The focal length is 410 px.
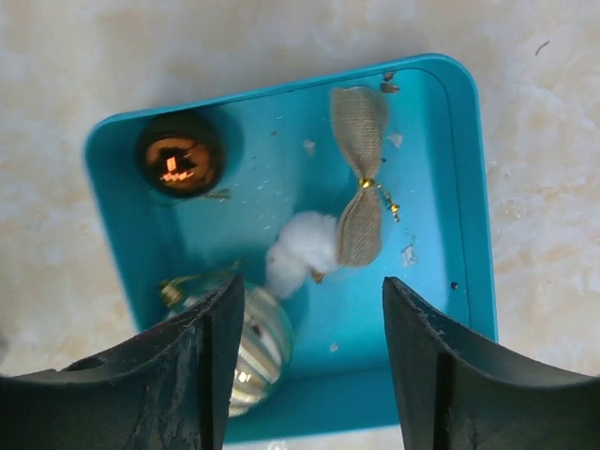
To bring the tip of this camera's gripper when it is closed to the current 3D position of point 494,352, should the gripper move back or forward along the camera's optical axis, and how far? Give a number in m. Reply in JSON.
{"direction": "back", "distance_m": 0.071}

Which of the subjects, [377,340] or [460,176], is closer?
[460,176]

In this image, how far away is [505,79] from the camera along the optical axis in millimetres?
221

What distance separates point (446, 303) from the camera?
0.25 metres

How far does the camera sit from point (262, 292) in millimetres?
223

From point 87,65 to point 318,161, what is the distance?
5.73 inches

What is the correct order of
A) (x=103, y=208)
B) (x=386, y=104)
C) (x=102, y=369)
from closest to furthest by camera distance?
(x=102, y=369) < (x=103, y=208) < (x=386, y=104)

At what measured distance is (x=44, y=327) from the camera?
28.9cm

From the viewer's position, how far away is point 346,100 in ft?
0.68

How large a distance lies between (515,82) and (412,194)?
0.08 meters

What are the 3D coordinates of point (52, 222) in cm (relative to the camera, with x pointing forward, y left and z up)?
(26.9, 15.9, 0.1)

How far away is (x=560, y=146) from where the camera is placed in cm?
22.7

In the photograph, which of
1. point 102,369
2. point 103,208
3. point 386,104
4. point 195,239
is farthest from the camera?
point 195,239

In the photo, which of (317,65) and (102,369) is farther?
(317,65)

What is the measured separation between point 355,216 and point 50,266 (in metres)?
0.21

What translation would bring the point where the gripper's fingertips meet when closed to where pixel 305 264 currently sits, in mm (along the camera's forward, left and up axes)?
(80, 2, -1)

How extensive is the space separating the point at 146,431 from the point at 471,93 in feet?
0.56

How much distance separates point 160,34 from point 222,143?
0.250ft

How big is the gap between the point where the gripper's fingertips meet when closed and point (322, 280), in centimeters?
8.8

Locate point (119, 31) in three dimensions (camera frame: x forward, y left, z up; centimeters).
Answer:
(23.6, 10.2, 11.0)

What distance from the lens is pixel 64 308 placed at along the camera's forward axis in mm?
284

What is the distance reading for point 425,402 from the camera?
0.09m

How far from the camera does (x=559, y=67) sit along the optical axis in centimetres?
21.7

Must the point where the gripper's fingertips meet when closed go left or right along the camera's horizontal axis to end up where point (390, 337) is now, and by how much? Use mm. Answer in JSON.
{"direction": "right", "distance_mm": 24}

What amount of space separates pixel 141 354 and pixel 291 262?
153mm

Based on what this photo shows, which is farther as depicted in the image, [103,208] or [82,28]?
[82,28]

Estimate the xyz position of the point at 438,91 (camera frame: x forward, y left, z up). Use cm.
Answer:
(22.3, -7.8, 7.5)
